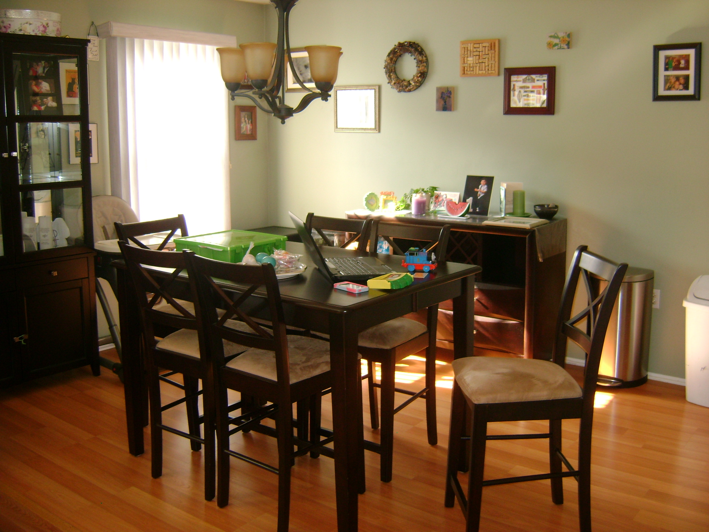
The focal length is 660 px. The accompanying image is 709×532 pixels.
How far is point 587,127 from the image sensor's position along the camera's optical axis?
146 inches

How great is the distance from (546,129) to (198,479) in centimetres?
270

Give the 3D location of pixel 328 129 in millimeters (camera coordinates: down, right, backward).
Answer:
(-1003, -195, -4828)

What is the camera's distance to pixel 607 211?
3.72 meters

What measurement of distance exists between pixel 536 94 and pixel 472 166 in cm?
59

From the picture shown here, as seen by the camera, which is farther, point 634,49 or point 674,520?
point 634,49

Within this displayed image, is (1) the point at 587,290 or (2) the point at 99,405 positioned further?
(2) the point at 99,405

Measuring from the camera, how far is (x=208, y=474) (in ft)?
8.11

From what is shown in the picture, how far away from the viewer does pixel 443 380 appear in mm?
3717

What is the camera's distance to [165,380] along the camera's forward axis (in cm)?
275

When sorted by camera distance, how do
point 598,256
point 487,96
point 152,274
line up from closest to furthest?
1. point 598,256
2. point 152,274
3. point 487,96

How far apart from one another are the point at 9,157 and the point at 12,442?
1395mm

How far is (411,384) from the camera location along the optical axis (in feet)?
12.0

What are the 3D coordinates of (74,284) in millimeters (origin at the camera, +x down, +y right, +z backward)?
(100, -1536, -3600)

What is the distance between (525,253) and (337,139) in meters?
1.75

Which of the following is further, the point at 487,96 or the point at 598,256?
the point at 487,96

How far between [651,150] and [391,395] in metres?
2.07

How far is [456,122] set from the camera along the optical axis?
4176 millimetres

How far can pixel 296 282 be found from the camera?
2.46 metres

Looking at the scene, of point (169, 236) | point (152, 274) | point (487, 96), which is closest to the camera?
point (152, 274)

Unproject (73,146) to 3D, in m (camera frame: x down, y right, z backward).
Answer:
(-0.65, -1.53, -3.57)

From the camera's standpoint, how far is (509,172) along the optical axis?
13.2 ft

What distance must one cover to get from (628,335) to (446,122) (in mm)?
1714
